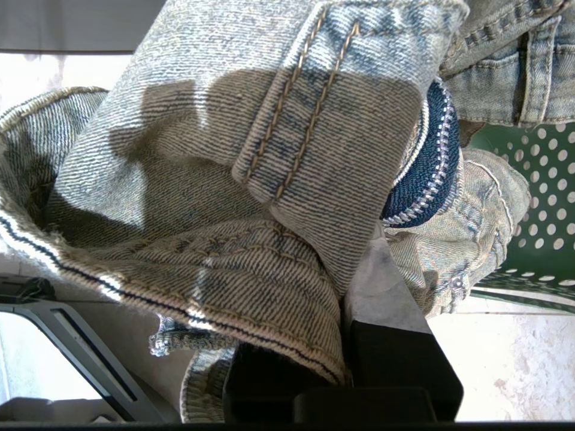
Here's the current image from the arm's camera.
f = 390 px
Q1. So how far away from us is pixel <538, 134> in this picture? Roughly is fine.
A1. 54 centimeters

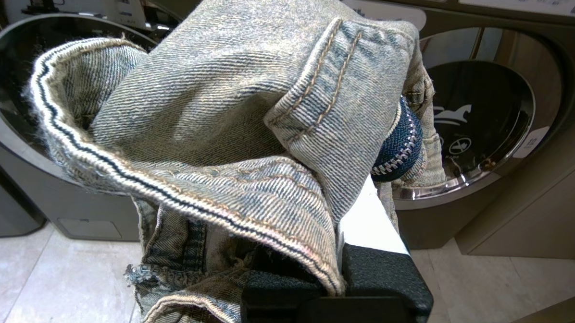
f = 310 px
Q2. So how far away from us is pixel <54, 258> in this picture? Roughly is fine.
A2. 99 centimeters

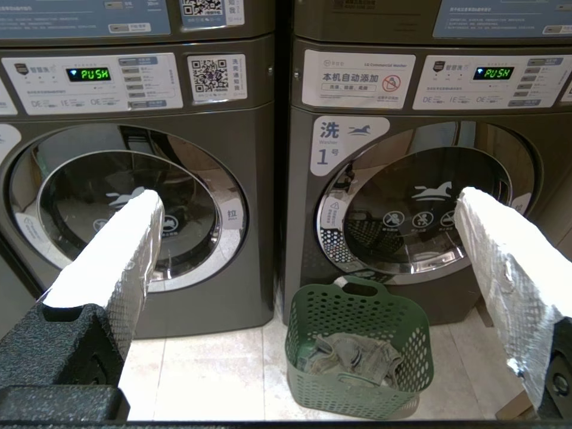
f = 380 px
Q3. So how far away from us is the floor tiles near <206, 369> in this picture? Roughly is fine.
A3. 125 centimeters

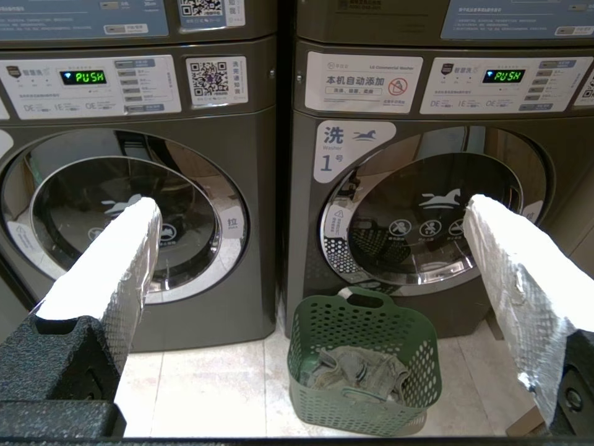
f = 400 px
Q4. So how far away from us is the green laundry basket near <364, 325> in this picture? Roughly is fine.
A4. 118 centimeters

